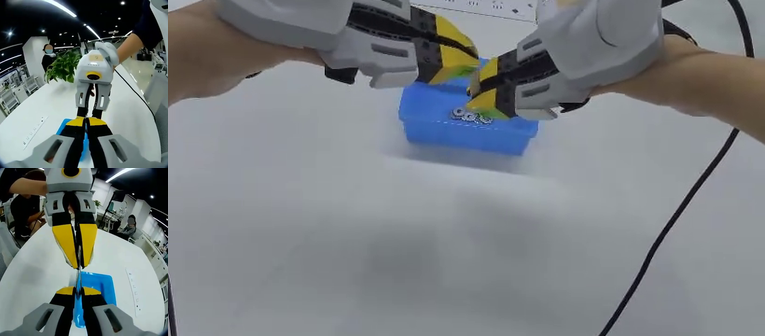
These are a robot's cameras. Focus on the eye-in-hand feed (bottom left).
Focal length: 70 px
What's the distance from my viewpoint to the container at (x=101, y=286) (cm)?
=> 25.5 cm.
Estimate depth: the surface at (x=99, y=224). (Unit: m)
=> Estimated at 1.971 m.
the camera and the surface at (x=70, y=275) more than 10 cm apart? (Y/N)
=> Y
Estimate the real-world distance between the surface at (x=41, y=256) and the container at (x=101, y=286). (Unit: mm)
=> It comes to 270 mm.
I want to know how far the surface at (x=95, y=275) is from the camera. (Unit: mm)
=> It's 231 mm away.
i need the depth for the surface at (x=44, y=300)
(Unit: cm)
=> The surface at (x=44, y=300) sits about 16.0 cm away.
